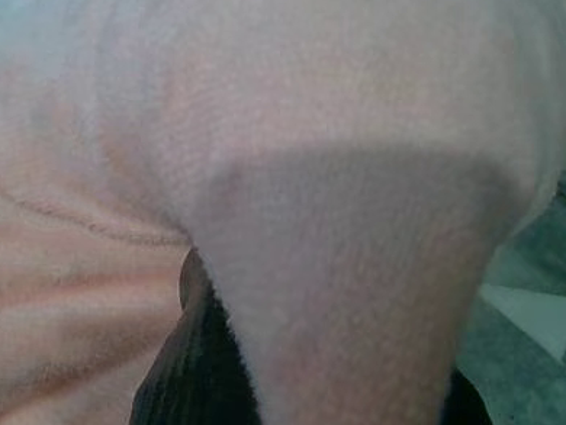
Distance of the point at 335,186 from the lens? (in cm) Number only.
6.0
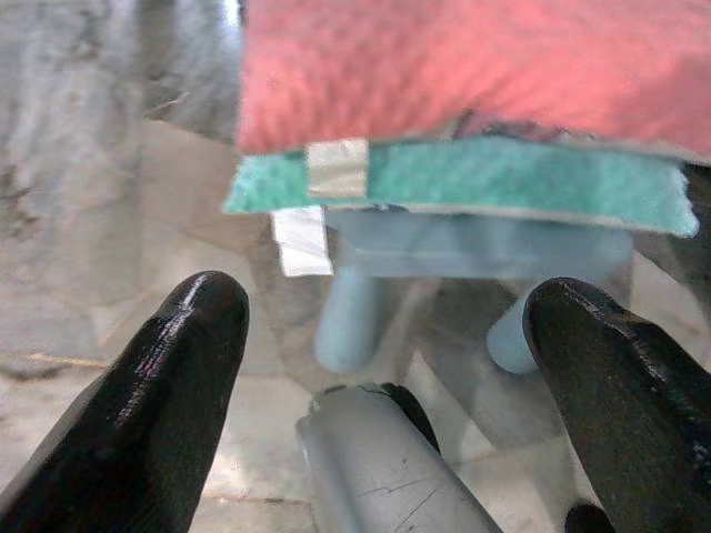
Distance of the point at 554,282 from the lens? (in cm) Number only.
9.7
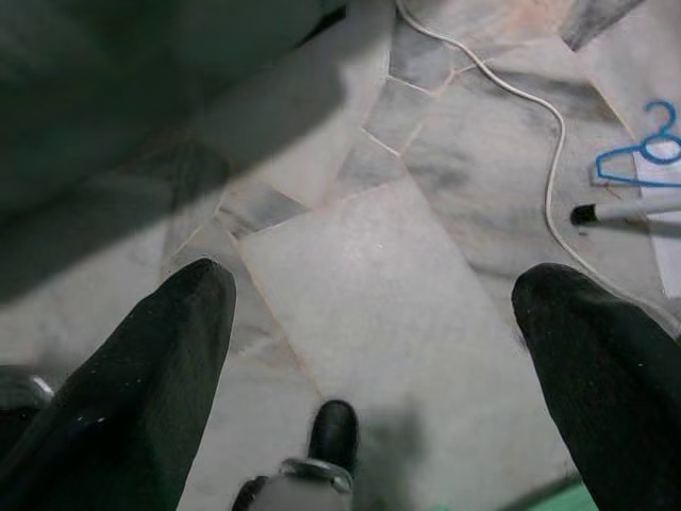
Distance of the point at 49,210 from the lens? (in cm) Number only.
77.7
